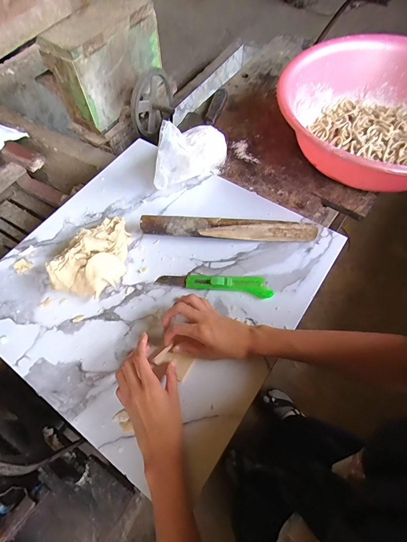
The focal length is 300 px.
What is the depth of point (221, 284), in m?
0.486
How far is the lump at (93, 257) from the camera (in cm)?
50.2
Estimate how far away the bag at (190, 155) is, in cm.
57.5
